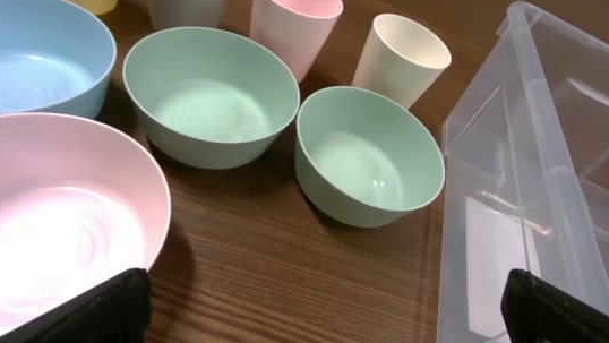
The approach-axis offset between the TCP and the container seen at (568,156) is 9 centimeters.
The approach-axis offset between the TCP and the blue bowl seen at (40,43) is 21 centimeters.
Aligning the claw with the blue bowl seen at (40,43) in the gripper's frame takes 21 centimeters to the left and 3 centimeters up.
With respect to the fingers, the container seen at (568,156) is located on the right.
